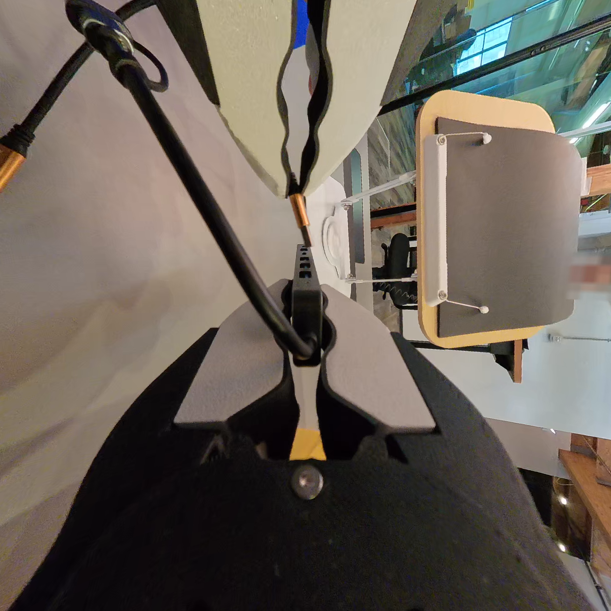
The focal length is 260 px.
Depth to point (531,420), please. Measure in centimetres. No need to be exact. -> 385 centimetres
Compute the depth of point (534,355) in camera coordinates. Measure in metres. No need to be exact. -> 3.74 metres
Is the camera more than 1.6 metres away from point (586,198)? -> yes
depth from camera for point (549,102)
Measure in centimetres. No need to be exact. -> 387 centimetres
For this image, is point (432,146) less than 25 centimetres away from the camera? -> no
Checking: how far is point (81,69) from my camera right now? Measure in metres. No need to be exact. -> 0.15 metres
